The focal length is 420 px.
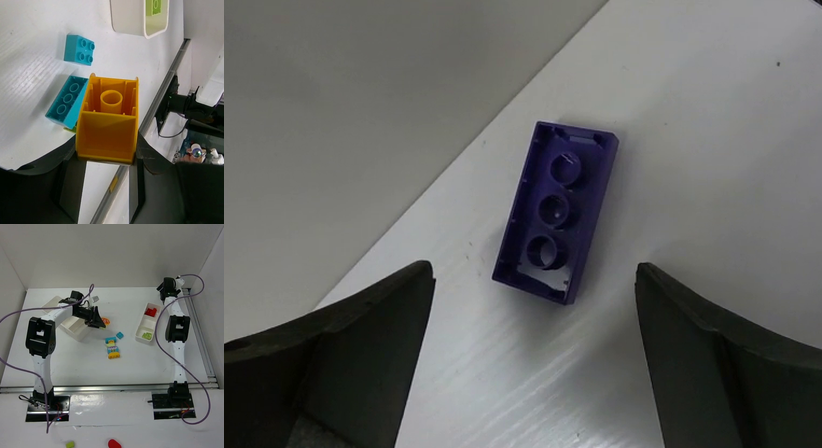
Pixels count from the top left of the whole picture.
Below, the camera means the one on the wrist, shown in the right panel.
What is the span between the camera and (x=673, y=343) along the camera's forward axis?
0.104 m

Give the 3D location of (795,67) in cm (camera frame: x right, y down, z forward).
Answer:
(9.2, -5.3, 13.5)

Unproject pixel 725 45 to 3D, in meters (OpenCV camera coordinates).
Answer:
(0.073, -0.064, 0.146)

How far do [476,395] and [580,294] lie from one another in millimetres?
59

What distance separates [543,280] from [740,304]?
70mm

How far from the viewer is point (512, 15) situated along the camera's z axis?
0.500 feet

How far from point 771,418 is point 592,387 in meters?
0.100

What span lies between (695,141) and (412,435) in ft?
0.542

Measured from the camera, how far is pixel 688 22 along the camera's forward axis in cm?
15.4

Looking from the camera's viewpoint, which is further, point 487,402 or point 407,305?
point 487,402

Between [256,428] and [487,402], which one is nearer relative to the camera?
[256,428]

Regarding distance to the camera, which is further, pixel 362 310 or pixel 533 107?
pixel 533 107

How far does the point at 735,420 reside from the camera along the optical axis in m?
0.069

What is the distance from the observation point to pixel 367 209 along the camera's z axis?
189 mm

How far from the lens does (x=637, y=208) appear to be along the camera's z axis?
0.153 m

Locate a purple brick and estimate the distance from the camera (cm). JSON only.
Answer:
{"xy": [556, 212], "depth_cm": 15.9}

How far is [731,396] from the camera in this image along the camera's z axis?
0.070 meters

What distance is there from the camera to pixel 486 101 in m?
0.177
